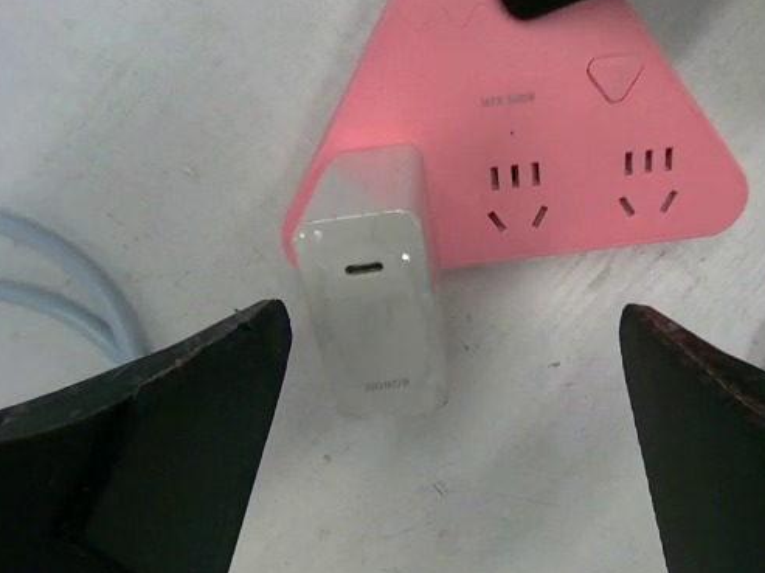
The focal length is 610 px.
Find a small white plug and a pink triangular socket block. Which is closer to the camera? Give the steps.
Small white plug: at (363, 247), depth ≈ 13.4 cm
Pink triangular socket block: at (564, 138), depth ≈ 18.4 cm
Compare the depths: 13.4 < 18.4
Closer: small white plug
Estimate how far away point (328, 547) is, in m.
0.240
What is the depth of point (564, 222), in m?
0.194
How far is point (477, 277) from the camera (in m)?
0.228
